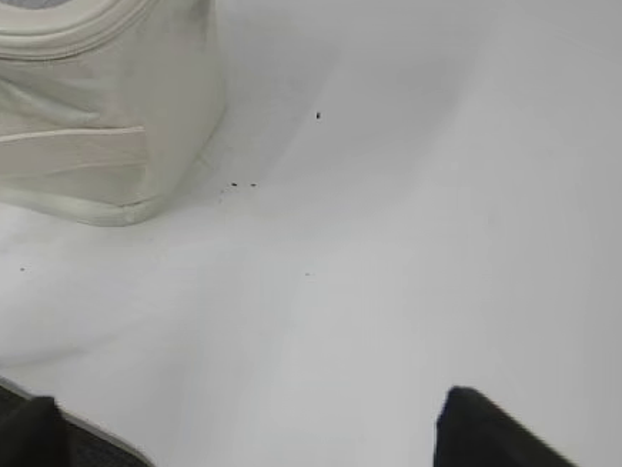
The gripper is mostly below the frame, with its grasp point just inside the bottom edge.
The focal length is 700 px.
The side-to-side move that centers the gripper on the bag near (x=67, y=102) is 8.0 centimeters to the left.
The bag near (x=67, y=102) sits 31.7 centimeters from the camera.
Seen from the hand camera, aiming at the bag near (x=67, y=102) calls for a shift up.
